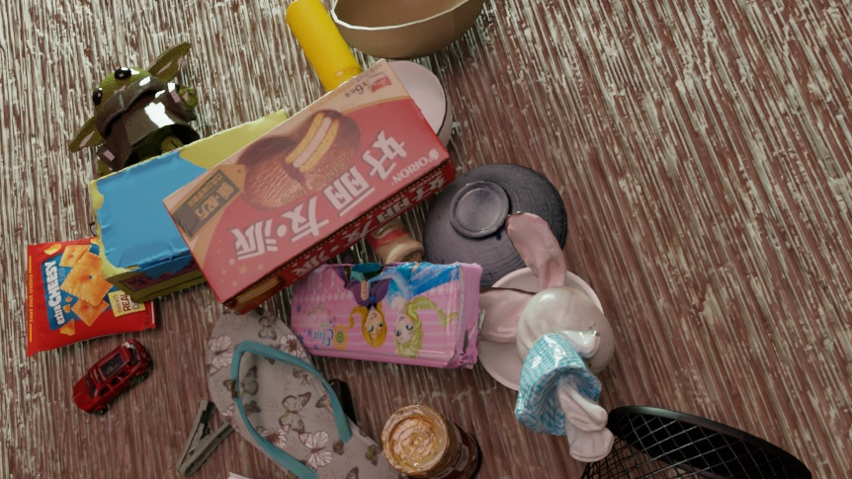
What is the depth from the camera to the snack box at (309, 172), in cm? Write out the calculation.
Edges: (195, 261), (424, 115)
Real size across the line of sight ≈ 24.1 cm
Apparent size = √((424 − 195)² + (261 − 115)²) = 272 px
Focal length ≈ 910 px
Distance from the camera = focal length × real size / apparent size = 910 × 24.1 / 272 = 80.6 cm
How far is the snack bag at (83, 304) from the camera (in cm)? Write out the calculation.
Edges: (26, 306), (154, 306)
Real size across the line of sight ≈ 13.7 cm
Apparent size = 154 − 26 = 128 px
Distance from the camera = focal length × real size / apparent size = 910 × 13.7 / 128 = 97.4 cm
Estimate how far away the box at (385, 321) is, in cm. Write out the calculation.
Edges: (290, 308), (478, 317)
Real size across the line of sight ≈ 16.3 cm
Apparent size = √((478 − 290)² + (317 − 308)²) = 188 px
Distance from the camera = focal length × real size / apparent size = 910 × 16.3 / 188 = 78.9 cm
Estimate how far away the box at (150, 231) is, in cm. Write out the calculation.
Edges: (89, 189), (288, 113)
Real size across the line of sight ≈ 21.3 cm
Apparent size = √((288 − 89)² + (189 − 113)²) = 213 px
Distance from the camera = focal length × real size / apparent size = 910 × 21.3 / 213 = 91.0 cm
